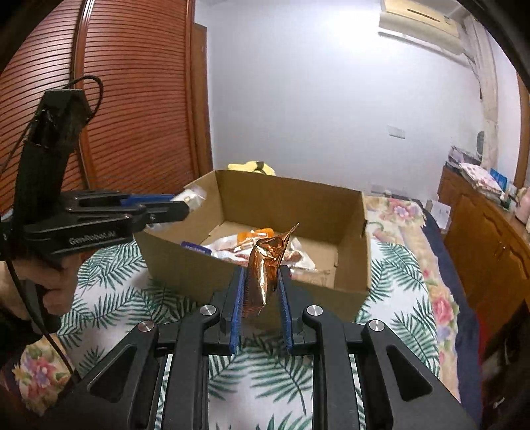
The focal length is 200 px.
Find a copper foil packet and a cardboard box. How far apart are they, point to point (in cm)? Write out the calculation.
Copper foil packet: pixel (267, 251), depth ≈ 11.9 cm
Cardboard box: pixel (241, 200), depth ≈ 43.6 cm
Gap in the image plane ≈ 7.2 cm
Depth gap = 43.6 - 11.9 = 31.7 cm
Straight-line distance = √(gap in the image plane² + depth gap²) = √(7.2² + 31.7²) = 32.5 cm
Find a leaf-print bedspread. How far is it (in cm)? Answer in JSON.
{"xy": [260, 387], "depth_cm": 17.4}
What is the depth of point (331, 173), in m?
1.947
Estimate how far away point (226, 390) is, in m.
0.169
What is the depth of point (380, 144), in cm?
159.8
